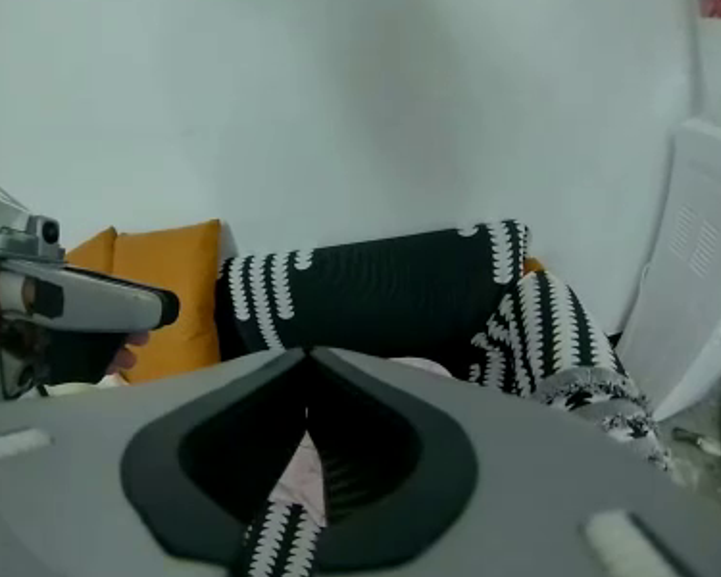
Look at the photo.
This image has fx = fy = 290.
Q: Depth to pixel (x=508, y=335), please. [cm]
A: It's 71.2 cm away.
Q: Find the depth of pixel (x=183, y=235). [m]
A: Maybe 0.720 m.
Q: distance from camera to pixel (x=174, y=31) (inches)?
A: It's about 16.0 in away.
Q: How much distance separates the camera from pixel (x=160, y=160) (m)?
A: The camera is 0.630 m from pixel (x=160, y=160).
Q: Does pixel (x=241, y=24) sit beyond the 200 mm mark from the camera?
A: Yes
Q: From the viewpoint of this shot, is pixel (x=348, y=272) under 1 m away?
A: Yes
